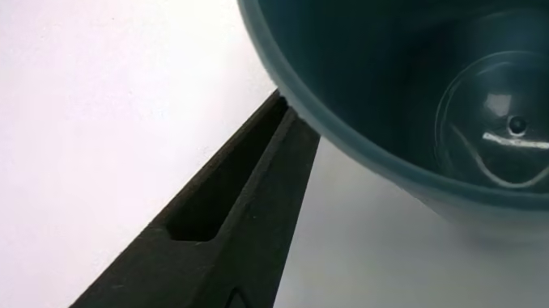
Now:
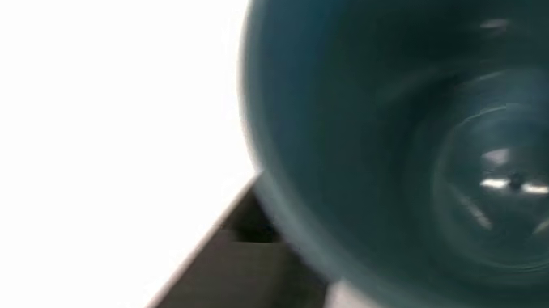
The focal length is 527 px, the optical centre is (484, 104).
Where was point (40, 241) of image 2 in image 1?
[71, 169]
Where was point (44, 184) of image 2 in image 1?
[74, 114]
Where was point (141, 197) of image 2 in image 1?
[170, 131]
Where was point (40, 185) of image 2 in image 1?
[71, 115]
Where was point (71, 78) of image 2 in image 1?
[102, 11]
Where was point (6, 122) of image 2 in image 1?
[37, 51]
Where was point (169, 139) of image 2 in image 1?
[200, 74]
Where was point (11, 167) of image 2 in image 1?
[42, 96]
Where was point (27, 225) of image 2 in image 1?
[58, 153]
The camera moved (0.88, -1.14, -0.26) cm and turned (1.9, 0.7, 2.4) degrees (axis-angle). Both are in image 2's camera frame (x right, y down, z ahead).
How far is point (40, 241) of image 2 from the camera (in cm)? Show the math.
In image 1: (71, 169)
Lens distortion: too large to triangulate
Estimated depth ≈ 15.9 cm
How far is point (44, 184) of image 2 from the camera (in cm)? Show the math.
In image 1: (74, 114)
Lens distortion: too large to triangulate
Estimated depth ≈ 16.5 cm
